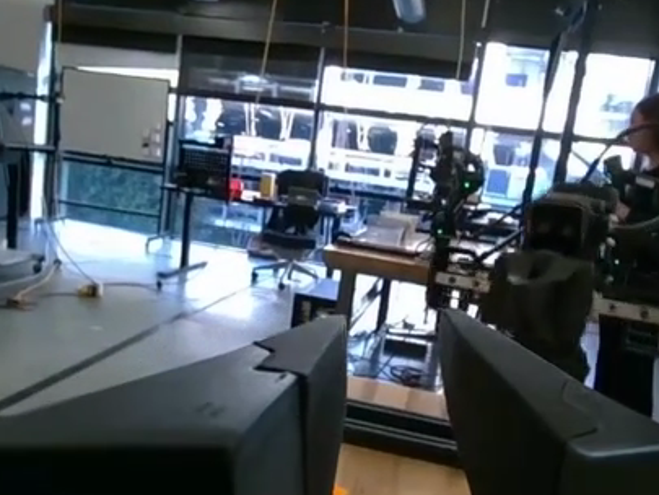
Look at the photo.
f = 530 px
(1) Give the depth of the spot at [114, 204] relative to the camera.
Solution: Estimated at 4811 mm.
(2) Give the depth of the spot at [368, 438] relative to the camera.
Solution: Estimated at 583 mm.
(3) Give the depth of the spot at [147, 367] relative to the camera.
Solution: Estimated at 2637 mm.
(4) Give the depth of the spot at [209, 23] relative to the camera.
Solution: Estimated at 4596 mm.
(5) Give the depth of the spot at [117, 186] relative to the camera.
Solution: Estimated at 4787 mm.
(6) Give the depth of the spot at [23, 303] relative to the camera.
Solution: Estimated at 3308 mm.
